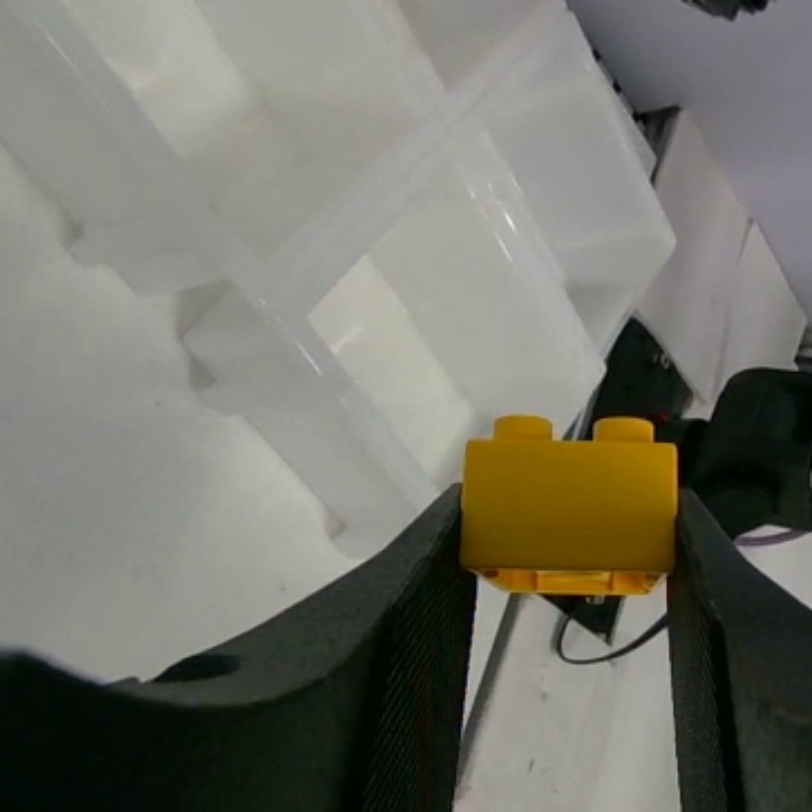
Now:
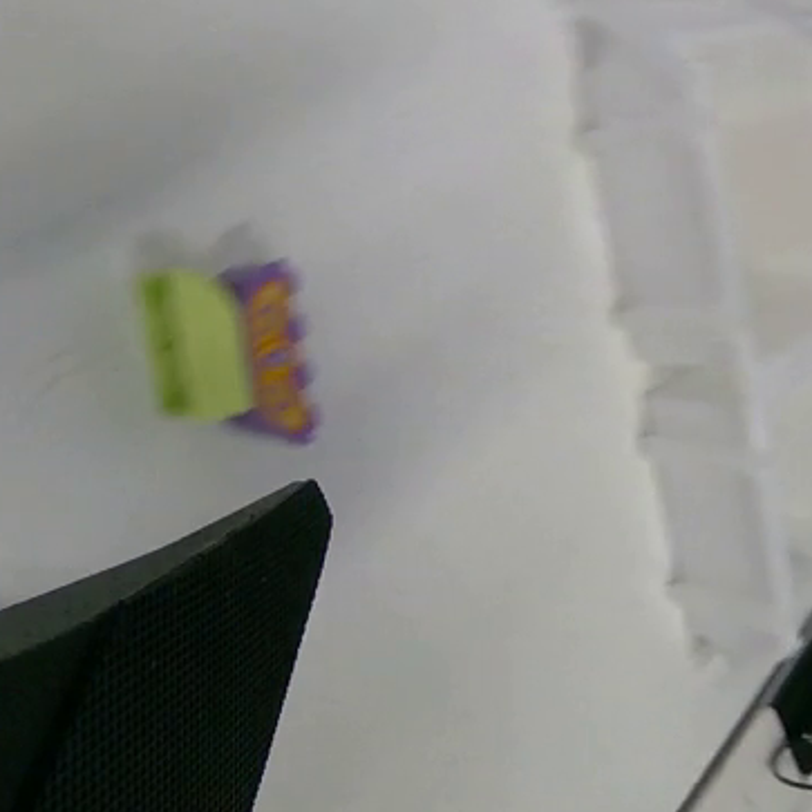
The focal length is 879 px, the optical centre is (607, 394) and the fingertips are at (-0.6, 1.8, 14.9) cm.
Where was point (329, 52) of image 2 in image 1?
out of view
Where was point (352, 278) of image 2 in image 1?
out of view
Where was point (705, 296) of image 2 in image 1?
[153, 200]
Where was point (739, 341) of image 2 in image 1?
[226, 243]
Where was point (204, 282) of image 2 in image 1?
out of view
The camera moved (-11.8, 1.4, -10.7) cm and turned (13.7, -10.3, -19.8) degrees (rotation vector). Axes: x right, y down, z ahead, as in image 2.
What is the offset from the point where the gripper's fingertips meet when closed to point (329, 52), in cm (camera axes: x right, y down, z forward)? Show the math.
Match in image 1: out of view, so can't triangulate
Depth ≈ 33.2 cm
Right of the camera ≈ -10.6 cm
Down from the camera ≈ -13.1 cm
From the fingertips = (right, down, depth) − fingertips = (-10.6, -13.1, 33.2) − (-0.6, 1.8, 14.9) = (-10.0, -14.9, 18.3) cm
Between the fingers? no
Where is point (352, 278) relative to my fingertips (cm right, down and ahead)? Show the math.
Match in image 1: out of view, so can't triangulate
Depth ≈ 34.4 cm
Right of the camera = (x − centre x) × depth / focal length = (352 − 607) × 34.4 / 879 = -10.0 cm
Down from the camera = (y − centre y) × depth / focal length = (278 − 394) × 34.4 / 879 = -4.5 cm
From the fingertips = (right, down, depth) − fingertips = (-10.0, -4.5, 34.4) − (-0.6, 1.8, 14.9) = (-9.4, -6.3, 19.5) cm
Between the fingers? no
